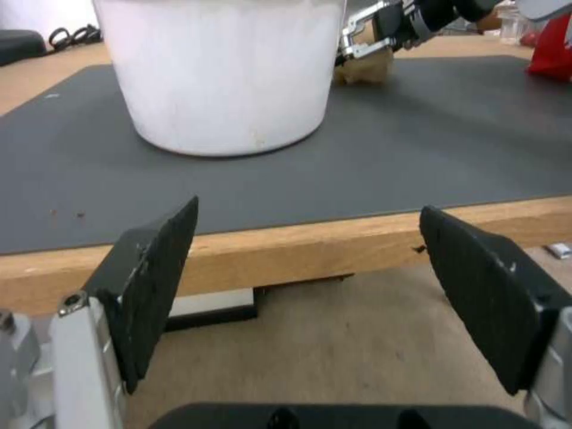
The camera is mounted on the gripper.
Operator: What's the camera's distance to pixel (144, 234)?
A: 0.197m
B: 0.096m
C: 0.047m
Robot: B: 0.096m
Operator: Which is nearer to us in this shot, pixel (376, 20) or pixel (517, 342)?
A: pixel (517, 342)
B: pixel (376, 20)
Robot: A: pixel (517, 342)
Operator: Note to self: check how much farther pixel (239, 162) is from the camera than pixel (146, 316).
A: 0.153m
B: 0.320m
Robot: A: 0.153m
Operator: Depth of pixel (473, 50) from the viewer?
A: 0.252m
B: 0.397m
C: 0.625m
Robot: C: 0.625m
Operator: Camera-to-pixel (398, 388) range?
A: 0.331m
B: 0.561m
C: 0.195m
D: 0.952m
Robot: D: 0.952m
Operator: Quick check: how far is pixel (473, 50) from pixel (144, 234)?
A: 0.286m
B: 0.464m
C: 0.751m
Robot: C: 0.751m
